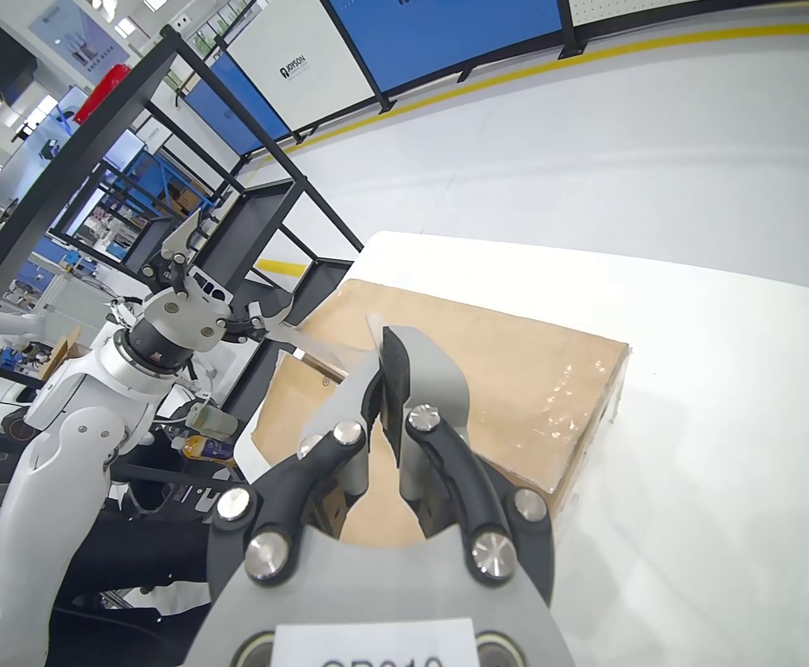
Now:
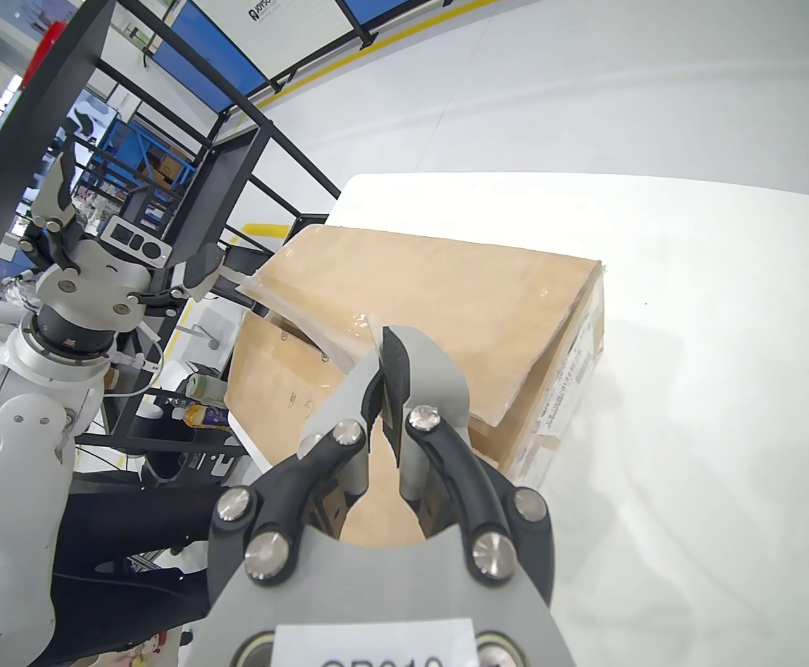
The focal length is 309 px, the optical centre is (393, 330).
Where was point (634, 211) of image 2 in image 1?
[642, 291]
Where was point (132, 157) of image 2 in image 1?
[153, 186]
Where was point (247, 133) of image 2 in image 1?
[282, 184]
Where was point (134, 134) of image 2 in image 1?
[158, 165]
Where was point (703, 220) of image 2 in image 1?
[704, 304]
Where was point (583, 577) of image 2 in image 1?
[600, 640]
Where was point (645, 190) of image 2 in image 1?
[651, 273]
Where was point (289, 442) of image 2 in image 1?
hidden
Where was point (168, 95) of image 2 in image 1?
[195, 134]
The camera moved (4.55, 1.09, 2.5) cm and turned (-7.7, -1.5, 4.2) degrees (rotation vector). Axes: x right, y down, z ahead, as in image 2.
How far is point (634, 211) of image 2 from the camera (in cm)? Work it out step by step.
In image 1: (642, 291)
Lens distortion: too large to triangulate
Depth by eye ≈ 31.4 cm
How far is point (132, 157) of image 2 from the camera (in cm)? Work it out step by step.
In image 1: (153, 186)
Lens distortion: too large to triangulate
Depth by eye ≈ 234.5 cm
